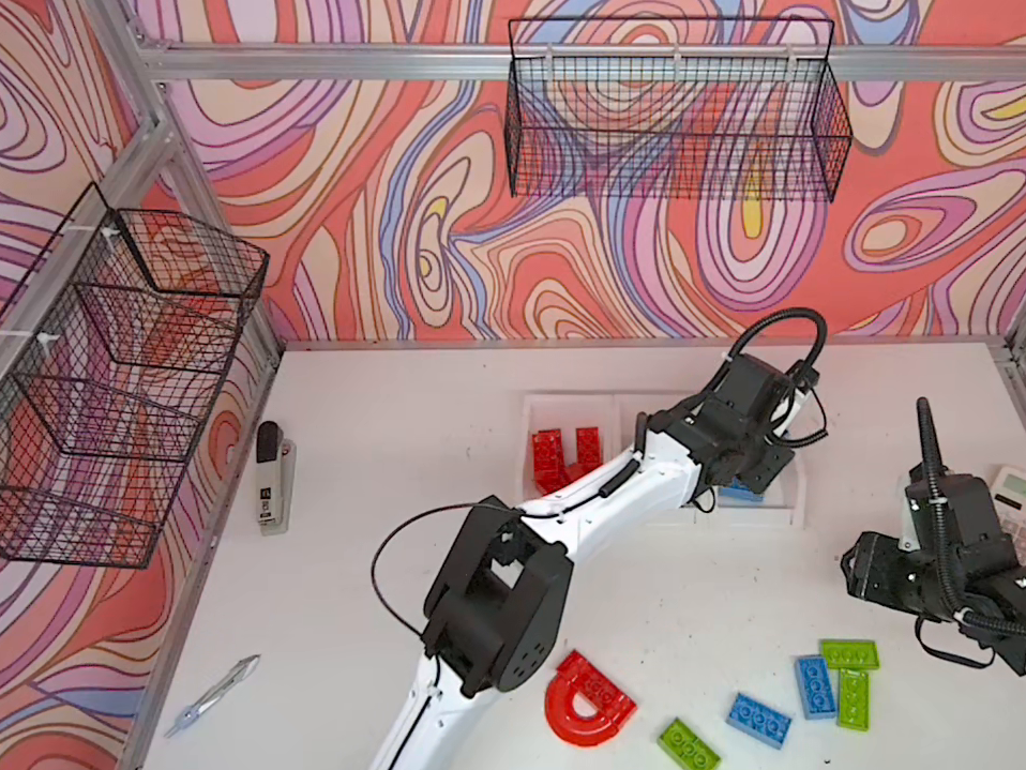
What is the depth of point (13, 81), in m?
0.747
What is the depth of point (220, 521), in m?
1.071
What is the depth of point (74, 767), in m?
0.813
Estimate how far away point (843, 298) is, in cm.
122.8
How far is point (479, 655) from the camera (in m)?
0.584
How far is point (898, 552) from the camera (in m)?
0.756
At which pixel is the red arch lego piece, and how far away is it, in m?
(583, 708), 0.865 m
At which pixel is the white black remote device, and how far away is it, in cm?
(275, 455), 104.2 cm
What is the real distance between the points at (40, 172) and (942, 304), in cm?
118.5
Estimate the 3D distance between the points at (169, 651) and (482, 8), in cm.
85.6
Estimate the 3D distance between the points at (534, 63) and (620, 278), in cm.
36.9
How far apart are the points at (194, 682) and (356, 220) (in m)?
0.632
